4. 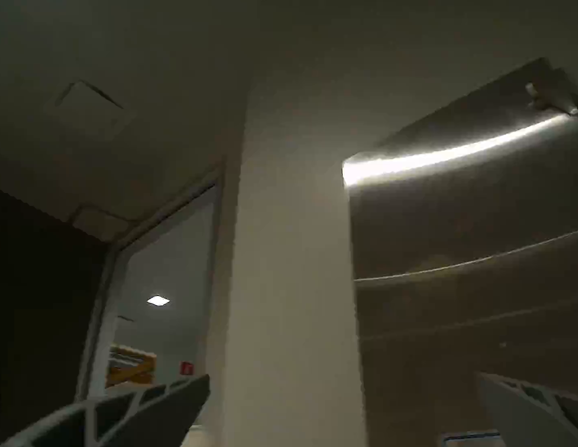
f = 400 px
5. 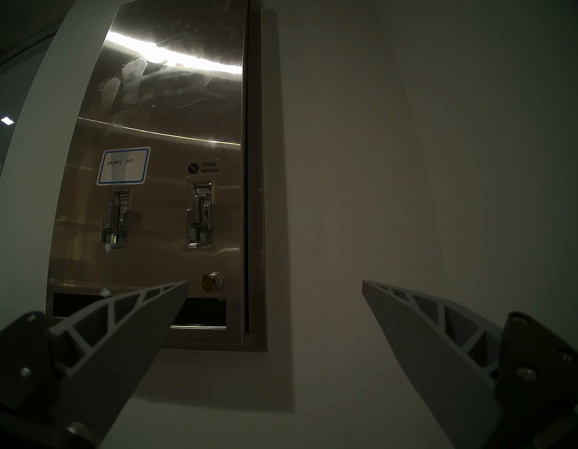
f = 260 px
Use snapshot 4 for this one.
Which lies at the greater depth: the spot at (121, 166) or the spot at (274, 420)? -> the spot at (121, 166)
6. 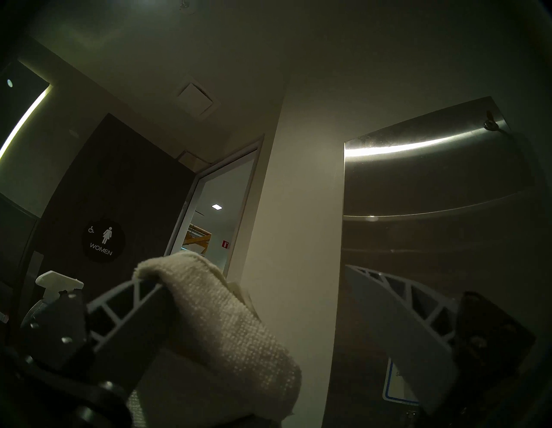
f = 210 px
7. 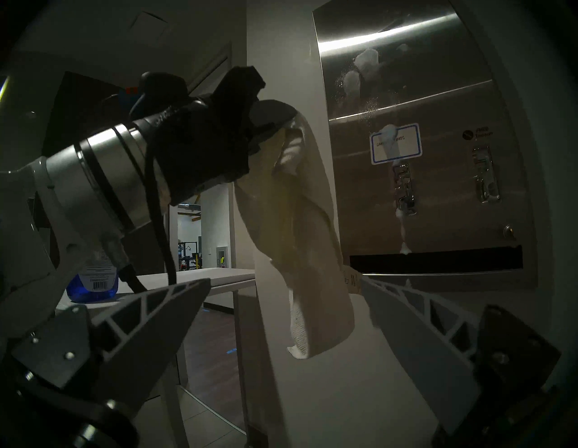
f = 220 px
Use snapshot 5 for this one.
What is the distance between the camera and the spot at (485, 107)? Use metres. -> roughly 0.40 m
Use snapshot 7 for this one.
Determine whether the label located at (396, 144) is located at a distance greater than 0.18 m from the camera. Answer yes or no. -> yes
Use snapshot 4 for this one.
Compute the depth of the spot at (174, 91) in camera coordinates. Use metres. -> roughly 1.72 m
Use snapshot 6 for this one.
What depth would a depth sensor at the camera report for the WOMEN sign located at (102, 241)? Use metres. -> roughly 1.31 m
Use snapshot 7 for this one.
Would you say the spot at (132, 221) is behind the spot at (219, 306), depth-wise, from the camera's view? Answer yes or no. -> no
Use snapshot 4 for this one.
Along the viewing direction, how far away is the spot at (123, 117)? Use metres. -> roughly 1.82 m
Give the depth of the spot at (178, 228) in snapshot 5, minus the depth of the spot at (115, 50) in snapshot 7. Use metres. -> -1.06 m
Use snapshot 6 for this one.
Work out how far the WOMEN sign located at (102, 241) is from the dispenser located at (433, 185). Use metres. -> roughly 1.76 m
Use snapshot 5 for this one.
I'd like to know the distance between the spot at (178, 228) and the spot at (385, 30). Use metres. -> roughly 0.53 m
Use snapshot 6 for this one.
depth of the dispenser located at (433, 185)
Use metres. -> roughly 0.29 m
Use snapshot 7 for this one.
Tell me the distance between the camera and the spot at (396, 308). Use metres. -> roughly 0.08 m
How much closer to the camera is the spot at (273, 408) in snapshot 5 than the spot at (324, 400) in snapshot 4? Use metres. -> 0.17 m
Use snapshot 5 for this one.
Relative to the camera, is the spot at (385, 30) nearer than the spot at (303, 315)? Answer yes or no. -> no
